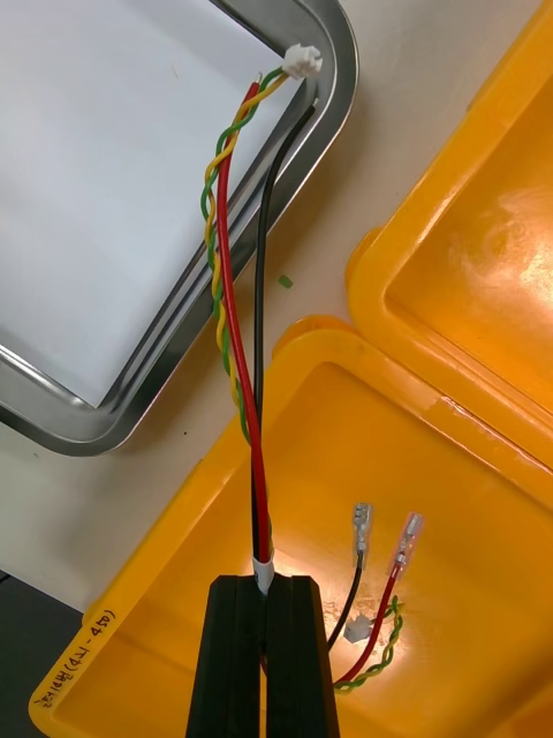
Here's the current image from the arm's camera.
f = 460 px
The distance between the lens and the spot at (396, 319) is 18.8 centimeters.
The spot at (452, 419) sits 20.0 centimeters from the camera.
Looking through the camera, the spot at (81, 245) is about 24.5 centimeters away.
